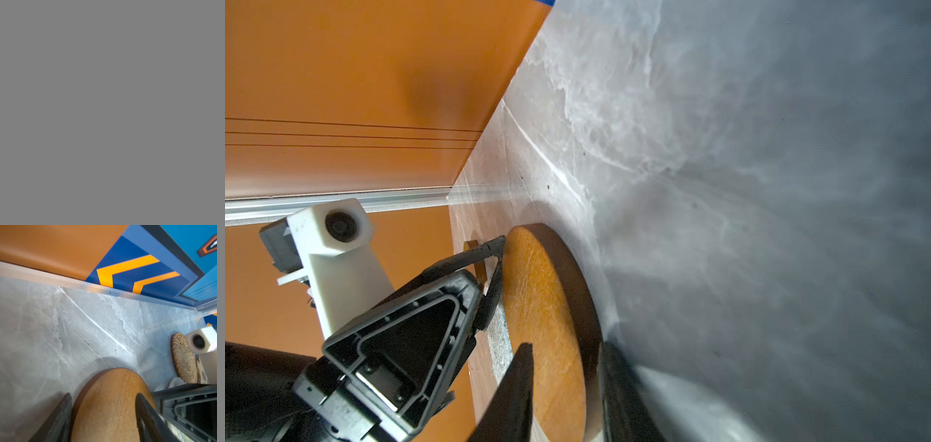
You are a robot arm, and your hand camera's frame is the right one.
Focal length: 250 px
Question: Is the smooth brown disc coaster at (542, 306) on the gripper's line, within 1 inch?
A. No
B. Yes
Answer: B. Yes

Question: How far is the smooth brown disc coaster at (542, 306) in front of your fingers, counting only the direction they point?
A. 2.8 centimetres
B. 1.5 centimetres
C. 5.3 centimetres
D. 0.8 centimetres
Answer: A. 2.8 centimetres

